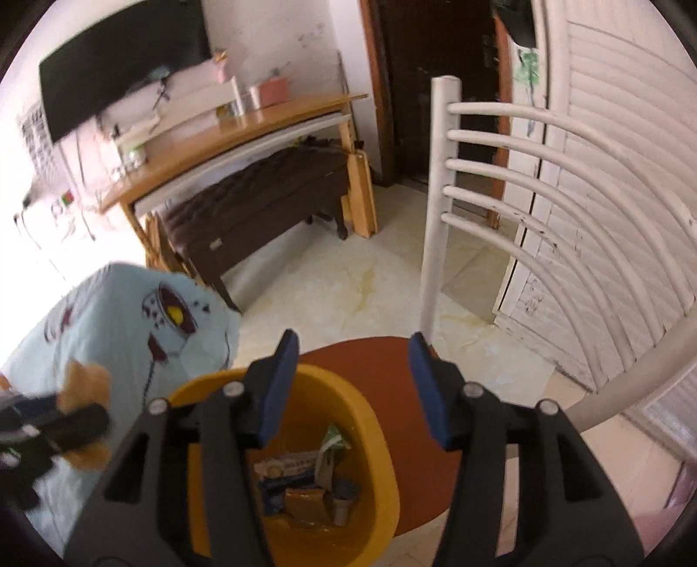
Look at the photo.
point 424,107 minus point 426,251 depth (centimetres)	110.2
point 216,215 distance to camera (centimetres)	86.3
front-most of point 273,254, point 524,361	point 524,361
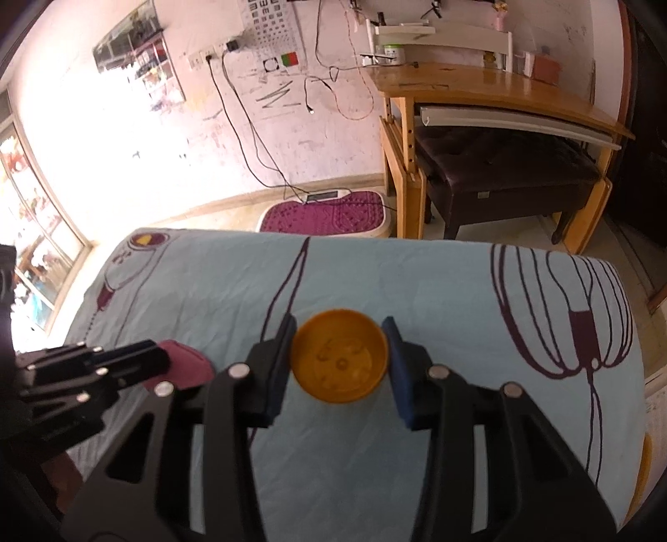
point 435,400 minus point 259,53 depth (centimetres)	-81.1
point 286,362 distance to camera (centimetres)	9.3
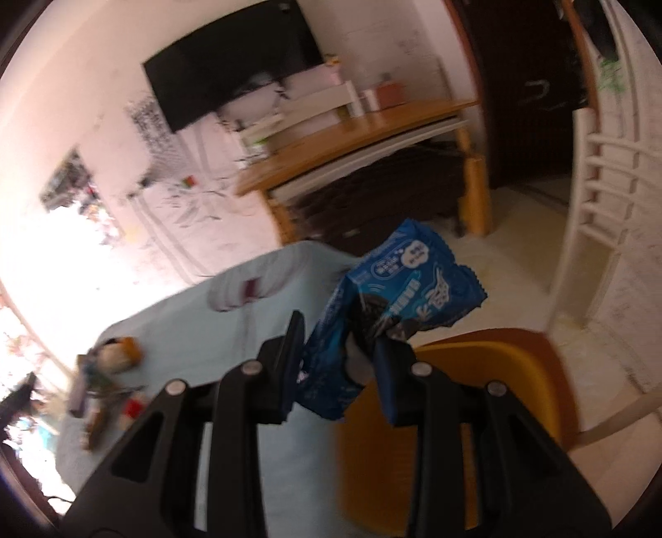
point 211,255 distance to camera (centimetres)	153.8
